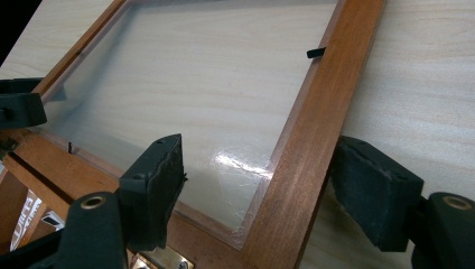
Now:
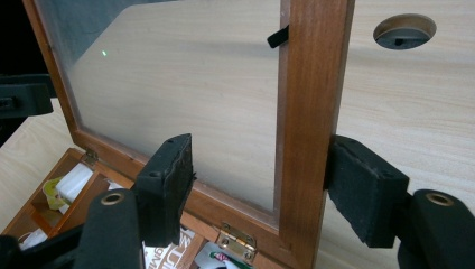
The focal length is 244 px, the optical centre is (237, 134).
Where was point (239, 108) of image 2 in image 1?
[195, 63]
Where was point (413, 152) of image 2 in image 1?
[446, 100]
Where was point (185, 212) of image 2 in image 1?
hidden
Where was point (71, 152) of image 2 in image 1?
out of view
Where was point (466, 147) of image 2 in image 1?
out of view
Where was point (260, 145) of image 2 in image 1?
[221, 111]
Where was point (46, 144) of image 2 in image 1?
out of view
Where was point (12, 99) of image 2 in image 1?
moved
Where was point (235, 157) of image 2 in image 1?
[191, 131]
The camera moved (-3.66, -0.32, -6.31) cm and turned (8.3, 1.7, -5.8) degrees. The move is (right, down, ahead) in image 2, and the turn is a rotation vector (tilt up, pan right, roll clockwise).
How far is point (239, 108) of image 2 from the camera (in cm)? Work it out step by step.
Match in image 1: (195, 63)
Lens distortion: small
Without the rotation = (195, 63) rotated by (-8.3, -1.7, 5.8) degrees = (194, 96)
Shift in x = 194 − 239 = -45 px
Pixels from centre = 194 − 237 = -43 px
Depth = (focal length × move right − pixels from centre × move ahead) / shift = (244 × (-3.66) − (-43) × (-6.31)) / (-45) = (-893.04 − 271.33) / (-45) = -1164.37 / (-45) = 25.9 cm
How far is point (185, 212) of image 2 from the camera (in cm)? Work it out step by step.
Match in image 1: hidden, so can't triangulate
Depth by eye ≈ 16.2 cm
